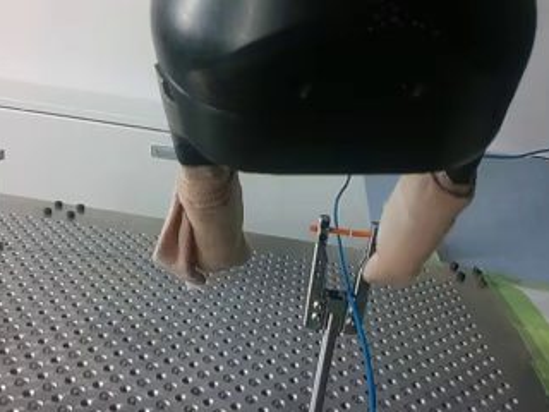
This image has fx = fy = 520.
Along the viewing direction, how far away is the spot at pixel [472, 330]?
Depth: 52.4 cm.

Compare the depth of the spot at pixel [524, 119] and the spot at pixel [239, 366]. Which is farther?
The spot at pixel [524, 119].

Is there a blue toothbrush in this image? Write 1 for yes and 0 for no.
0

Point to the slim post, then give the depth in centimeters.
[325, 363], 29.3 cm

